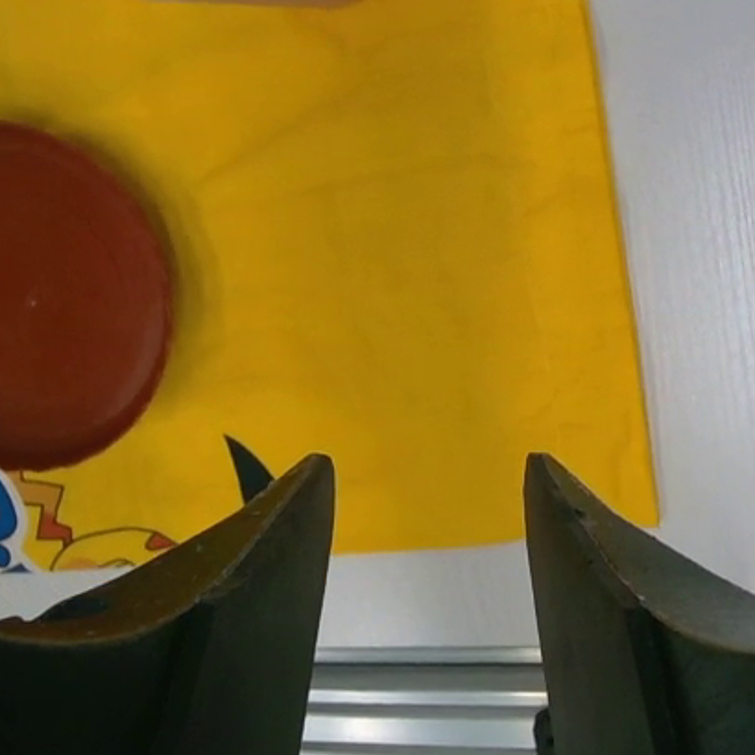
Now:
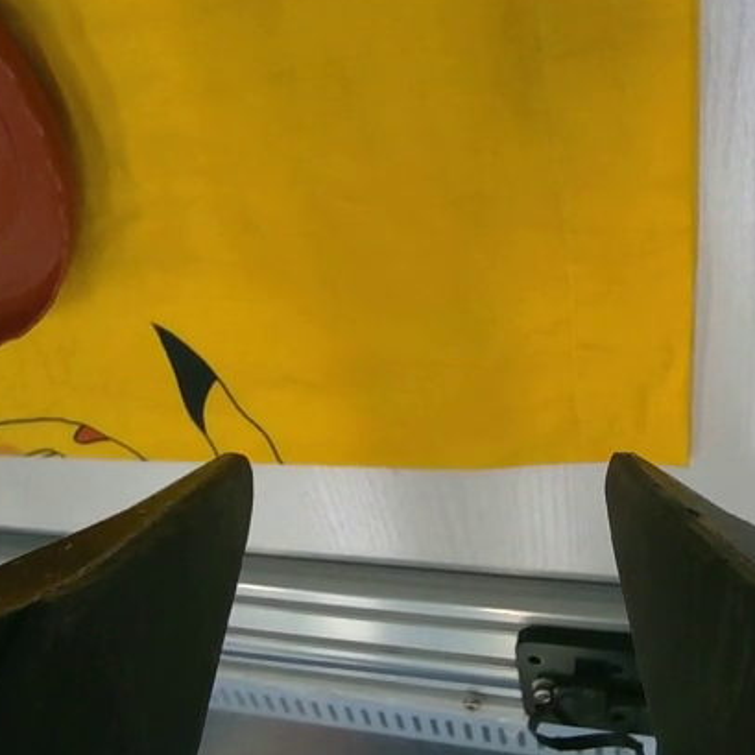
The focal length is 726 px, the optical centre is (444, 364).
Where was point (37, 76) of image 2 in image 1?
[160, 249]
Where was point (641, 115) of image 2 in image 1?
[584, 249]
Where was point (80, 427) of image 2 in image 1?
[152, 534]
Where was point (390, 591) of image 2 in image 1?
[416, 682]
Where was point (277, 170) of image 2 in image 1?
[329, 305]
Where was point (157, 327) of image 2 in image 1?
[227, 437]
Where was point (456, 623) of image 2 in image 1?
[478, 711]
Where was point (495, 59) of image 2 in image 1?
[482, 219]
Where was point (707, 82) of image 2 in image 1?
[626, 225]
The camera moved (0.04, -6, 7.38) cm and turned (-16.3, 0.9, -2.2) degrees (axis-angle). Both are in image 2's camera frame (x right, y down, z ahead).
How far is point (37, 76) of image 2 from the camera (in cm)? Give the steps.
In image 1: (160, 249)
Lens distortion: small
Corrected for the turn = (160, 249) rotated by (16.3, -0.9, 2.2) degrees = (128, 6)
Parallax in x = 128 − 37 = 91 px
Pixels from centre = 128 − 444 = -316 px
Depth = (focal length × move right − pixels from centre × move ahead) / parallax = (726 × 0.04 − (-316) × 7.38) / 91 = (29.04 − (-2332.08)) / 91 = 2361.12 / 91 = 25.9 cm
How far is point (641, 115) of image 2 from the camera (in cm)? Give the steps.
In image 1: (584, 249)
Lens distortion: small
Corrected for the turn = (584, 249) rotated by (16.3, -0.9, 2.2) degrees = (593, 28)
Parallax in y = 28 − 115 = -87 px
Pixels from centre = 28 − 364 = -336 px
Depth = (focal length × move down − pixels from centre × move ahead) / parallax = (726 × (-6) − (-336) × 7.38) / (-87) = (-4356 − (-2479.68)) / (-87) = -1876.32 / (-87) = 21.6 cm
